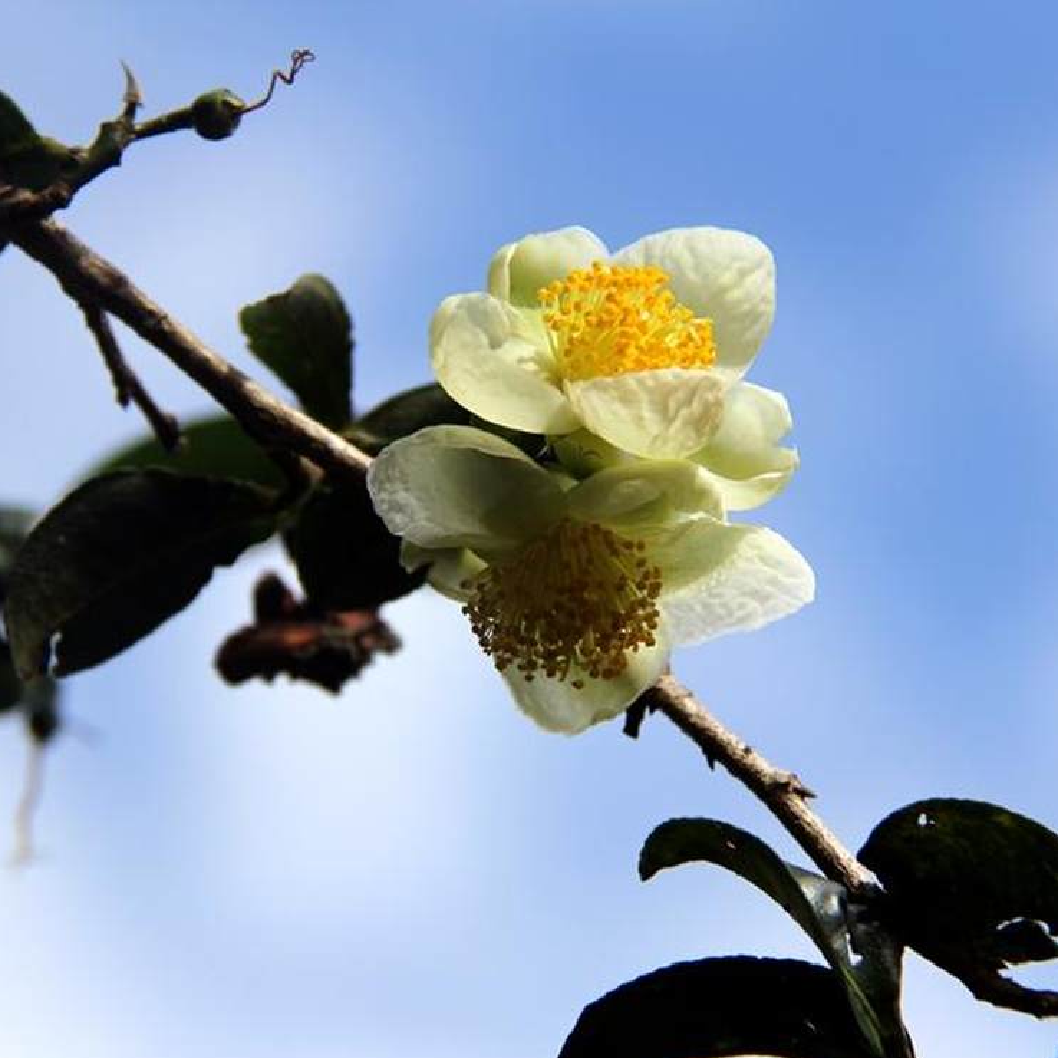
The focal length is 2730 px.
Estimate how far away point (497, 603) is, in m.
0.235
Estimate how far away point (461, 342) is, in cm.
22.6
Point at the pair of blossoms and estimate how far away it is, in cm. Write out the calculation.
Location: (602, 467)
Opposite edges: (553, 727), (640, 241)
Size in the image = sqrt((640 - 553)^2 + (727 - 241)^2) = 494 px
True size: about 4.2 cm
Depth = focal length * true size / size in the image = 2730 * 4.2 / 494 = 23.2 cm
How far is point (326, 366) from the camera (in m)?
0.257
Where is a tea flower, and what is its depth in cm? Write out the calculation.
Location: (579, 564)
Opposite edges: (373, 503), (794, 610)
Size in the image = sqrt((794 - 373)^2 + (610 - 503)^2) = 434 px
True size: about 3.7 cm
Depth = focal length * true size / size in the image = 2730 * 3.7 / 434 = 23.3 cm
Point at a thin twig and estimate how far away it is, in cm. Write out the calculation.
Location: (762, 784)
Opposite edges: (658, 682), (874, 893)
Size in the image = sqrt((874 - 658)^2 + (893 - 682)^2) = 302 px
True size: about 2.4 cm
Depth = focal length * true size / size in the image = 2730 * 2.4 / 302 = 21.7 cm
